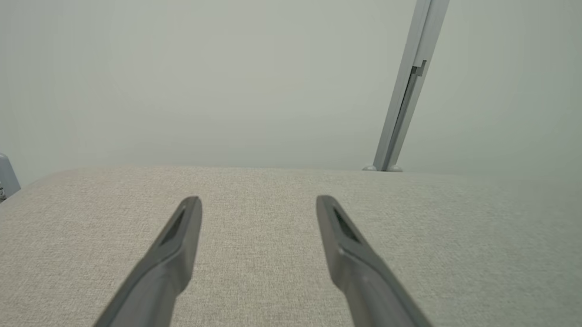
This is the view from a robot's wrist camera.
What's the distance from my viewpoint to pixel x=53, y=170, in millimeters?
around 708 millimeters

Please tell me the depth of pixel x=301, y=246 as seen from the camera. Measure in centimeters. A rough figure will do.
around 28 centimeters

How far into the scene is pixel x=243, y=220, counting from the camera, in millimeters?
around 308 millimeters

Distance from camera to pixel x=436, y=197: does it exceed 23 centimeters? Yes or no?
yes

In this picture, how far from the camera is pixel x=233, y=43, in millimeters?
around 628 millimeters

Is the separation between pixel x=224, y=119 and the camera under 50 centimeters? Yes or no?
no

